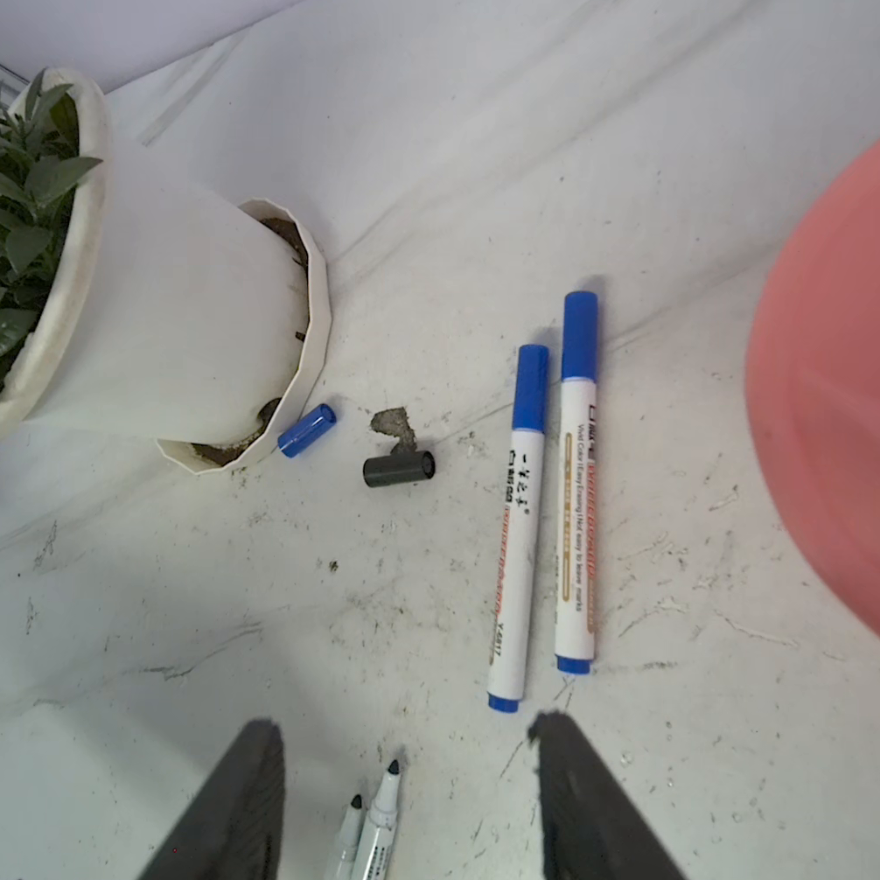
If this image were projected onto a thin translucent screen, which side of the potted plant located at column 58, row 285 would the blue cap located at column 583, row 303 seem to be on, right or left, to someone standing beside the projector? right
Sweeping your eyes across this photo in one direction, from which side, right or left, should you start so that the potted plant located at column 58, row 285 is seen before the blue cap located at column 583, row 303? left
